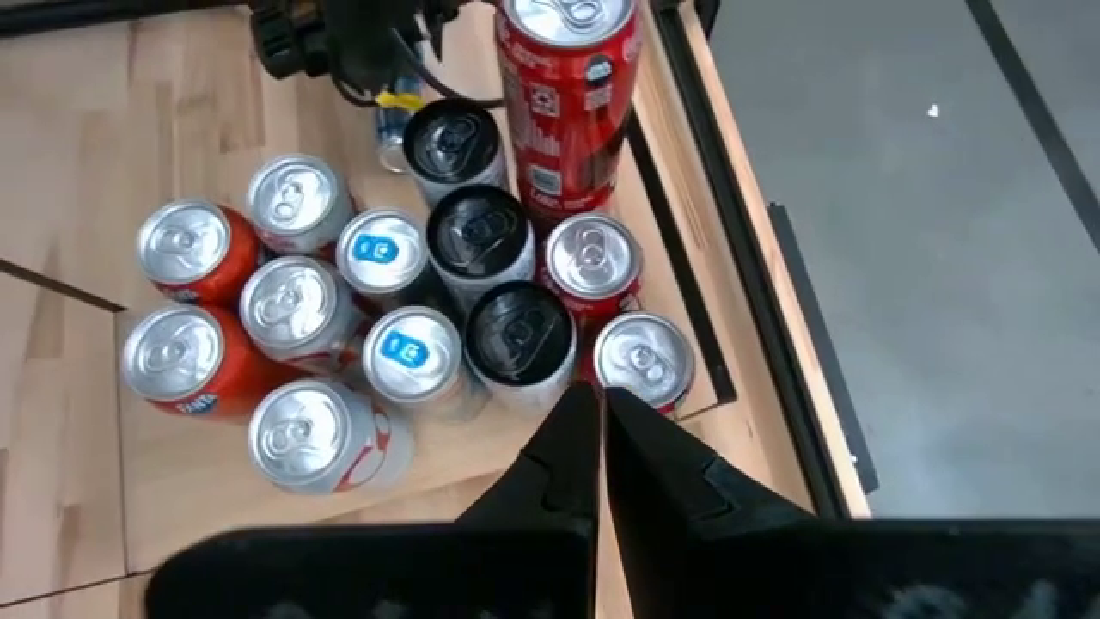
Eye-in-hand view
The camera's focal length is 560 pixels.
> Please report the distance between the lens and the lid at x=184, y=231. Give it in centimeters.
32.4
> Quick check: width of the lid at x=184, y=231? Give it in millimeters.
53
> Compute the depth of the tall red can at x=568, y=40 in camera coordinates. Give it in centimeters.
21.9
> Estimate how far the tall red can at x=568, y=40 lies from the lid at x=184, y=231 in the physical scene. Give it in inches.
10.0
